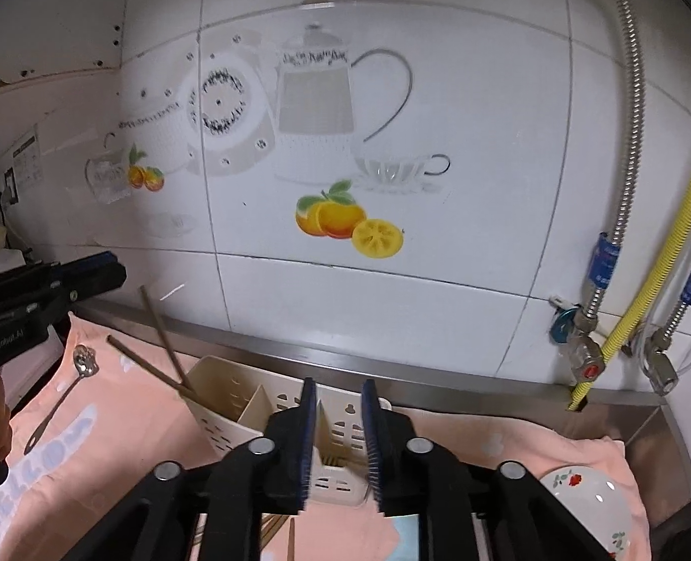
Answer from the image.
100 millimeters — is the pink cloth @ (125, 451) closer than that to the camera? No.
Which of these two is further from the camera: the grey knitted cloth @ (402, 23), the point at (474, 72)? Not found.
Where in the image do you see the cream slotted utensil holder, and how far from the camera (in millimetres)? (256, 411), 281 millimeters
